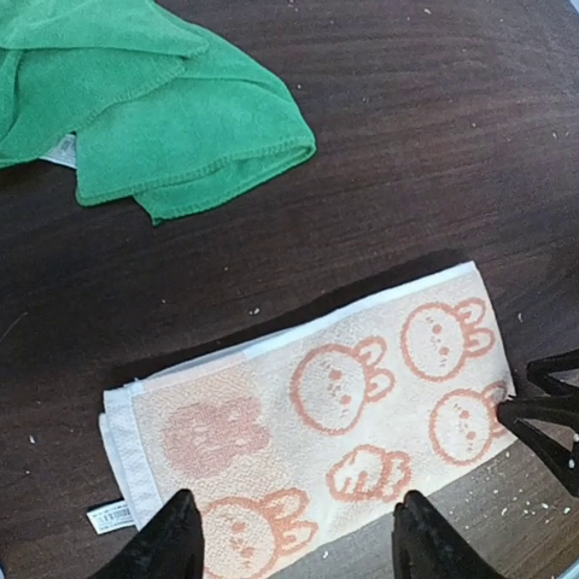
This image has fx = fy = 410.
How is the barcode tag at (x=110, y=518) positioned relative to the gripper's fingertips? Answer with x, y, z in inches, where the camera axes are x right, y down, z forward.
[-4.3, 3.0, 4.2]

